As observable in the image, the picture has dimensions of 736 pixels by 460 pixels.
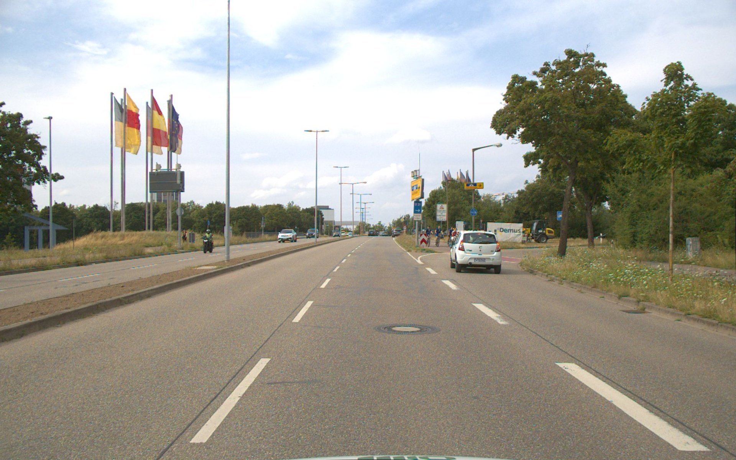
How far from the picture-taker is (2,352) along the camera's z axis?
7592 millimetres

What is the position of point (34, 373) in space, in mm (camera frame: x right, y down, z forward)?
(-3534, 1462, 6448)

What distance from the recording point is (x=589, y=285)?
1681 cm

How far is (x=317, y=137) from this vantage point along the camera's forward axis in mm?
59145

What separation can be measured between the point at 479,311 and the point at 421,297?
265 cm

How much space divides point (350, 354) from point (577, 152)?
2157 cm

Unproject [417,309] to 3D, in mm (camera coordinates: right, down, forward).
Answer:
(845, 1544, 11965)

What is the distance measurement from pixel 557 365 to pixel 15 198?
48521 mm

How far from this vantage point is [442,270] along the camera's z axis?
2418cm

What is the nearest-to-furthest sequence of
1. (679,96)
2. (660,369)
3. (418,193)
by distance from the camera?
(660,369) → (679,96) → (418,193)

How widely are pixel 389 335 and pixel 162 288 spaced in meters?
7.48

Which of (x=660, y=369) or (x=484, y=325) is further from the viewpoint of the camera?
(x=484, y=325)

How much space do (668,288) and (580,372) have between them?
746 centimetres

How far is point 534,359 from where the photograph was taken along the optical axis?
7.47m

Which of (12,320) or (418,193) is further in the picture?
(418,193)

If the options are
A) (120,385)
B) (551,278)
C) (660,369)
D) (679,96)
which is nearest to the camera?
(120,385)

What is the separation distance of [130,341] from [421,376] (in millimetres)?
4269

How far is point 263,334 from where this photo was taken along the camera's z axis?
909 cm

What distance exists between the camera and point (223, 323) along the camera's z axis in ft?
33.2

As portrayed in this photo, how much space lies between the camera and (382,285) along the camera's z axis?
17.5 meters

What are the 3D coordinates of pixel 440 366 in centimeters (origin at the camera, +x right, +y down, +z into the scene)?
(76, 152, 702)

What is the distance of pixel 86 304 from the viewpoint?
11057mm

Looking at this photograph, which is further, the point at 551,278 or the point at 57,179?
the point at 57,179
